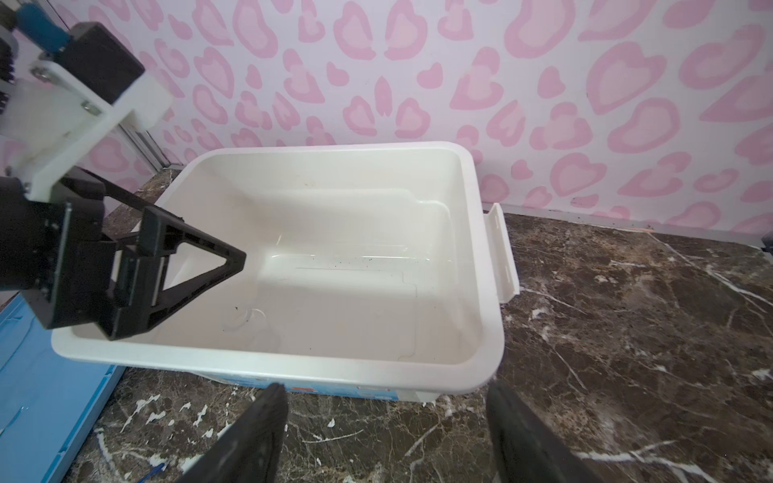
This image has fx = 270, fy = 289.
Side offset from my fingertips to the large white bin @ <358, 307>? Use millimetres. Answer in a sentence.
The left/right displacement of the large white bin @ <358, 307> relative to the tool tip is 32 millimeters left.

Project the fingertip-to-large white bin @ <358, 307> vector onto the approach axis: how long is it? Use millimetres. Answer in a sentence.
In the gripper's forward direction, the gap from the tips to the large white bin @ <358, 307> measures 235 millimeters.

